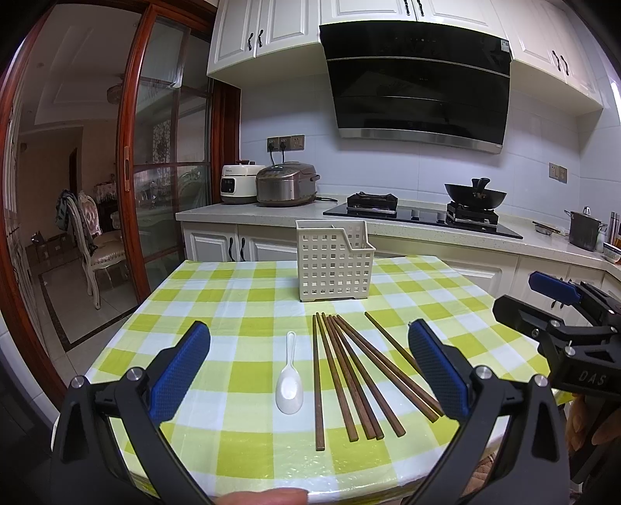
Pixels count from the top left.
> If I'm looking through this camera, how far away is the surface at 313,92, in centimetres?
121.4
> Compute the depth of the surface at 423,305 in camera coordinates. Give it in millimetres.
446
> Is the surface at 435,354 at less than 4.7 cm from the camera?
no
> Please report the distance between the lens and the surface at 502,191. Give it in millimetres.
994
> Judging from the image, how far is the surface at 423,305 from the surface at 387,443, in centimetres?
31.7
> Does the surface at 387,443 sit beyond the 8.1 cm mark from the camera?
yes
